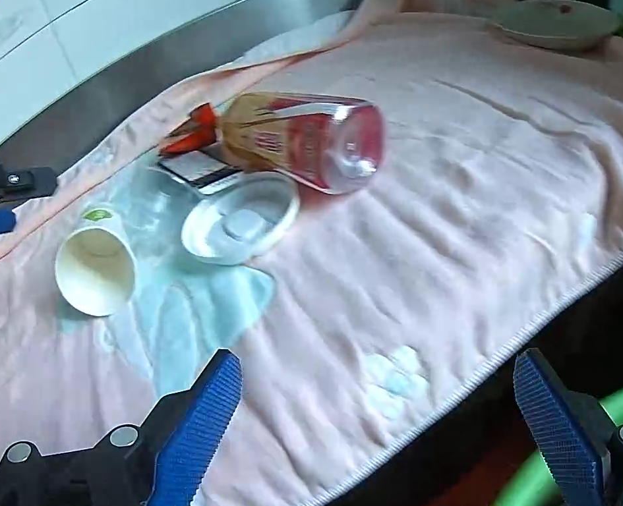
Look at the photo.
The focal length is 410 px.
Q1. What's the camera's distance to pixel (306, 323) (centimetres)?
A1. 24

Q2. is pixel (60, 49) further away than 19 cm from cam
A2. Yes

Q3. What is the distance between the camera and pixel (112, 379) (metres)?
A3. 0.25

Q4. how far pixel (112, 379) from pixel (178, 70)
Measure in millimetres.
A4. 443

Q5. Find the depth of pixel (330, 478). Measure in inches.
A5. 8

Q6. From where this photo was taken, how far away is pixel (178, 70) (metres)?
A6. 0.52

